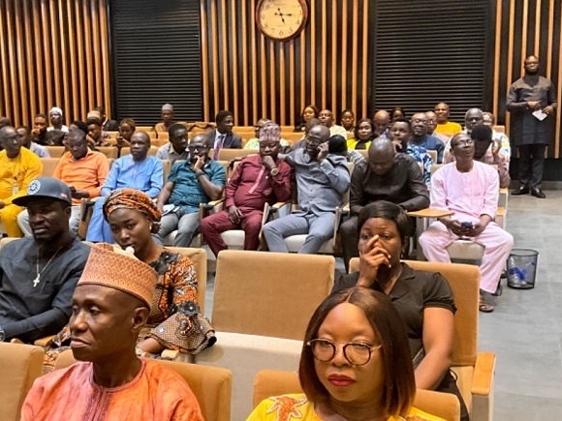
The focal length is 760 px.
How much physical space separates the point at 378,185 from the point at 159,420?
4015 millimetres

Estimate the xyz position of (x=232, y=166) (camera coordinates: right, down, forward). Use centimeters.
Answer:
(-47, -41, 721)

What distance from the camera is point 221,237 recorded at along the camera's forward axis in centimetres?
609

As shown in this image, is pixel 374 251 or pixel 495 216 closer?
pixel 374 251

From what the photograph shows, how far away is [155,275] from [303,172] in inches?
161

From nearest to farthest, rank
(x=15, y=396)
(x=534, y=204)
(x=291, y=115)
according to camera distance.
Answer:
(x=15, y=396)
(x=534, y=204)
(x=291, y=115)

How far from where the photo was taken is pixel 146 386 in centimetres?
198

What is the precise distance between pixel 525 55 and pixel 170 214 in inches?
259

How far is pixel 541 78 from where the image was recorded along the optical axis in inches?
410

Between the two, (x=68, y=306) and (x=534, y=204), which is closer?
(x=68, y=306)

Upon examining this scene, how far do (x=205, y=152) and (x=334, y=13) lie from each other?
18.0 feet

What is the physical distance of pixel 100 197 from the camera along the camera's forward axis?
6.56m

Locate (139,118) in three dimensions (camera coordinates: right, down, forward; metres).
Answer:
(-2.38, -1.55, 12.57)

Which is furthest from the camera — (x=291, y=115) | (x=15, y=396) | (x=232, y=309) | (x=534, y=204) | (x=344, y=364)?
(x=291, y=115)

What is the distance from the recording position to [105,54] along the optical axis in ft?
40.6

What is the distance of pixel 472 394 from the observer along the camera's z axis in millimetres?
2795

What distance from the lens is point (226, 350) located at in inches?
111

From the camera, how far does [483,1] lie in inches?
427

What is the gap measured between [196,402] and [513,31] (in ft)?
32.4

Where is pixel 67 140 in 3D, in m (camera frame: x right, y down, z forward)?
(-2.13, -0.70, 7.39)

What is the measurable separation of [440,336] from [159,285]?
108cm

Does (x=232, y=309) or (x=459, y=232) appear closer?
(x=232, y=309)

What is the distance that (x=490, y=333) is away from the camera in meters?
5.05
